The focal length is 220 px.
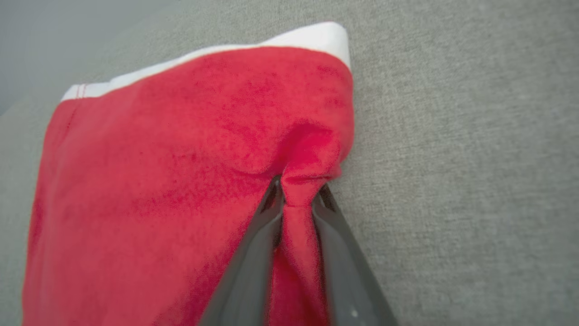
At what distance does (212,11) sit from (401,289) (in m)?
0.229

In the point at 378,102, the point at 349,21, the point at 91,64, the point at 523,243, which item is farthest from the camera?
the point at 91,64

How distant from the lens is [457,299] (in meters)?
0.075

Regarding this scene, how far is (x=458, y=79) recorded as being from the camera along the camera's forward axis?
0.097 meters

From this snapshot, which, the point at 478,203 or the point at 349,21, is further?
the point at 349,21

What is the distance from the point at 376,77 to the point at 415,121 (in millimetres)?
30

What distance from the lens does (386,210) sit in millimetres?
90

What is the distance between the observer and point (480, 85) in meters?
0.093

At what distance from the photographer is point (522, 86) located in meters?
0.087

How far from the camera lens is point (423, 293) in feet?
0.258

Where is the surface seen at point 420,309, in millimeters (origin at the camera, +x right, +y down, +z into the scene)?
(47, 52, 78)

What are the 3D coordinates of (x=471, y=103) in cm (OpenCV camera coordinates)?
(7.7, -2.5, 9.2)

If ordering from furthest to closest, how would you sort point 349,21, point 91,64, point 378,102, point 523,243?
point 91,64 > point 349,21 > point 378,102 > point 523,243

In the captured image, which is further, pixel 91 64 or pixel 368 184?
pixel 91 64

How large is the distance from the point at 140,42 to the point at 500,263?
0.999ft

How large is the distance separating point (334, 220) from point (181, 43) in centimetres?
19.1

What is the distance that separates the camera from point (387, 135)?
99 millimetres

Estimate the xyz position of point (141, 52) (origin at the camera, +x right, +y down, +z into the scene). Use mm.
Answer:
(-138, -104, 205)

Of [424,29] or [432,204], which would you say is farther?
[424,29]

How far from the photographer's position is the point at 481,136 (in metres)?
0.087

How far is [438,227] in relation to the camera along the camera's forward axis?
0.083 m

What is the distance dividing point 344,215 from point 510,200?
60 millimetres

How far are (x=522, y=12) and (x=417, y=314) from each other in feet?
0.462
